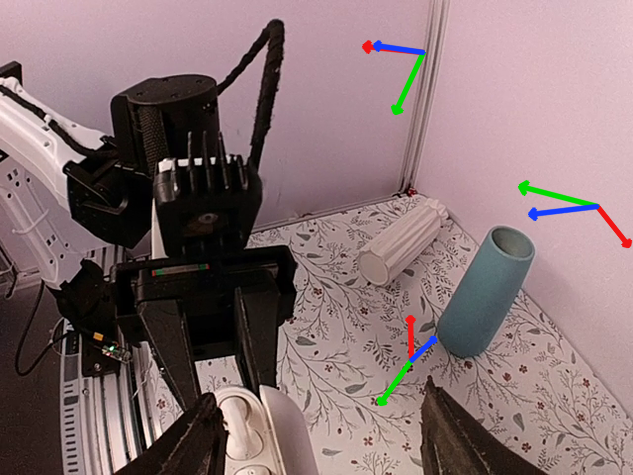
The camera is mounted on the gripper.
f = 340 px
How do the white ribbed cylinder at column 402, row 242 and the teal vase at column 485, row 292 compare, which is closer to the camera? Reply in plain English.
From the camera's viewpoint, the closer of the white ribbed cylinder at column 402, row 242 and the teal vase at column 485, row 292 is the teal vase.
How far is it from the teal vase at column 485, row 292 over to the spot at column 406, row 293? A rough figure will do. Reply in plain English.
The straight-line distance between the teal vase at column 485, row 292 and the spot at column 406, row 293 is 201mm.
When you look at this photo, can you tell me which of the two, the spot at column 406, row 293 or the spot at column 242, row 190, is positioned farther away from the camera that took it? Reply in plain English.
As for the spot at column 406, row 293 and the spot at column 242, row 190, the farther away is the spot at column 406, row 293.
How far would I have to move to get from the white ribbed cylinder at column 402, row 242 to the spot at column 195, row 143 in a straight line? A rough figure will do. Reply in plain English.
Measured point to point, the white ribbed cylinder at column 402, row 242 and the spot at column 195, row 143 are 469mm apart.
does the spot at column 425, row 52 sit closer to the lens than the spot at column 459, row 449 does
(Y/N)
N.
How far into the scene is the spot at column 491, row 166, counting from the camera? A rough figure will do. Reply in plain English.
In camera coordinates, the spot at column 491, row 166 has a depth of 627mm.
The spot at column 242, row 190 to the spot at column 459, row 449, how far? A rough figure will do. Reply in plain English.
The distance of the spot at column 242, row 190 from the spot at column 459, row 449 is about 93mm.
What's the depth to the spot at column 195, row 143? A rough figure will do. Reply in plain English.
In this image, the depth of the spot at column 195, row 143 is roughly 185mm.
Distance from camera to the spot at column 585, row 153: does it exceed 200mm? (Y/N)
Y.
